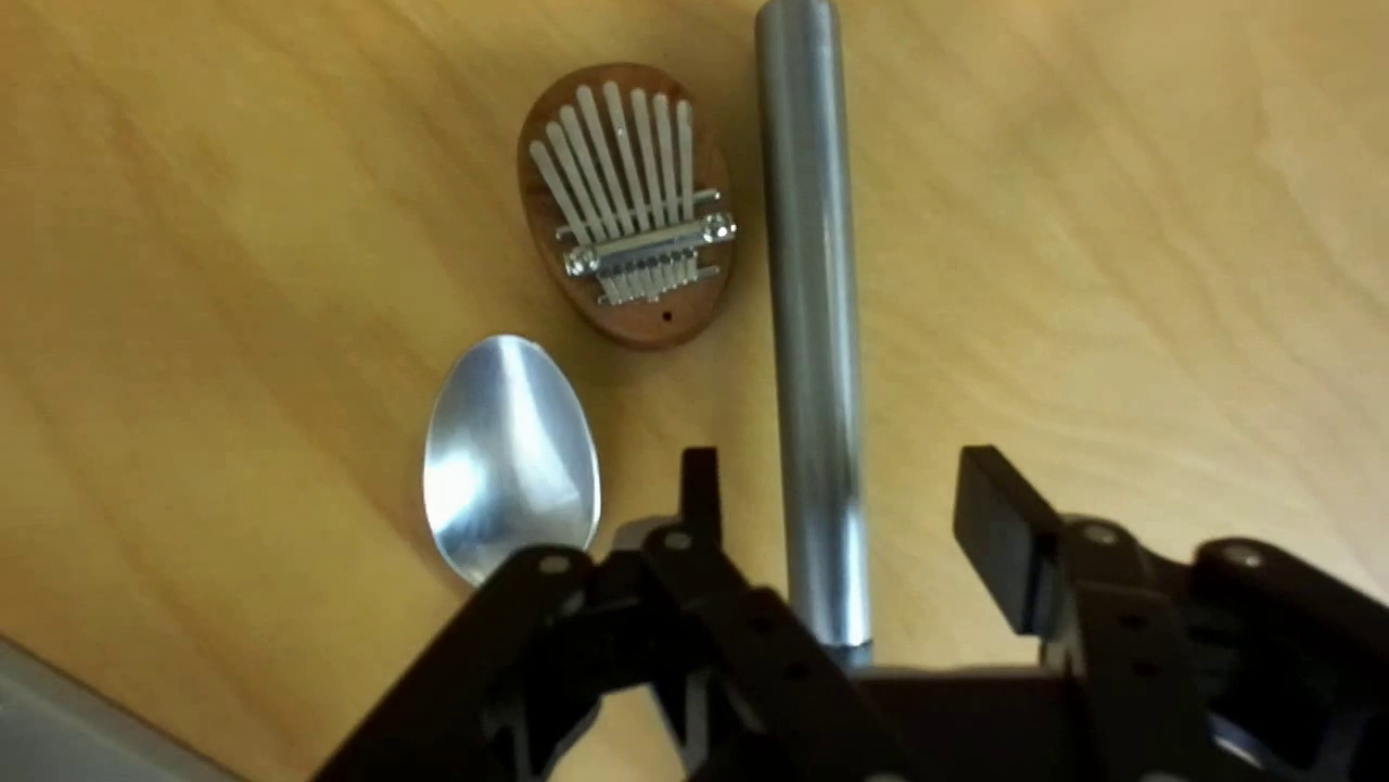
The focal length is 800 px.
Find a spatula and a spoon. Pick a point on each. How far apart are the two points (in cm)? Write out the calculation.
Spatula: pixel (815, 304), depth: about 18.0 cm
Spoon: pixel (509, 455), depth: about 19.1 cm
Difference across the image: about 8.0 cm
Depth difference = 19.1 - 18.0 = 1.1 cm
Total distance = sqrt(difference across the image^2 + depth difference^2) = sqrt(8.0^2 + 1.1^2) = 8.1 cm
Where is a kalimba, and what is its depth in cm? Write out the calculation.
Position in the image: (628, 207)
Edges: (595, 66), (662, 348)
Apparent size = sqrt((662 - 595)^2 + (348 - 66)^2) = 290 px
Actual size: about 7.1 cm
Distance from the camera = focal length * actual size / apparent size = 800 * 7.1 / 290 = 19.6 cm
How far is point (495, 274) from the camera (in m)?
0.205
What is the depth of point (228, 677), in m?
0.194
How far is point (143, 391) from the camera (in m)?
0.195
